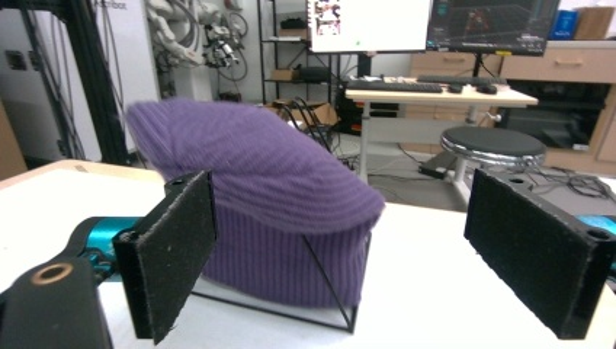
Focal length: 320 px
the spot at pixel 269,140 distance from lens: 0.19 m
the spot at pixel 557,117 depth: 2.18 m
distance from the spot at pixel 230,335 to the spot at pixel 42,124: 2.37 m
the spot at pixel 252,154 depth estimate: 0.18 m
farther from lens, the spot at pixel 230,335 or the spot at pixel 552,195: The spot at pixel 552,195
